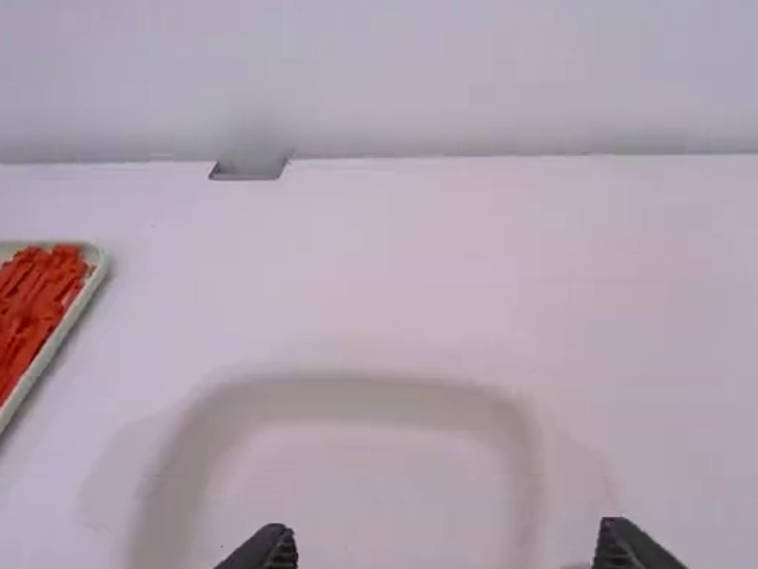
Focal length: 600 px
Which half of the picture would contain the part of the tray at <66, 323>, left or right, after a flip that keeps the left and right edges where they are?
A: left
B: right
Answer: A
If the camera turned toward the tray at <66, 323> and badly overshot, from which edge of the view would the tray at <66, 323> leave, right or left?
A: right
B: left
Answer: A
